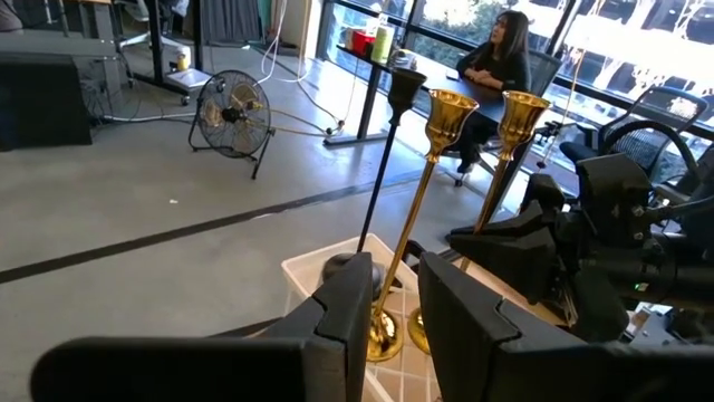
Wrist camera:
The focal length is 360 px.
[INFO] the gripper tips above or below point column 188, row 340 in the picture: Above.
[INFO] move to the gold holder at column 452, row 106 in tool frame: Right 2 inches, up 1 inch, forward 6 inches.
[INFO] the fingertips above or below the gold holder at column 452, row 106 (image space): Below.
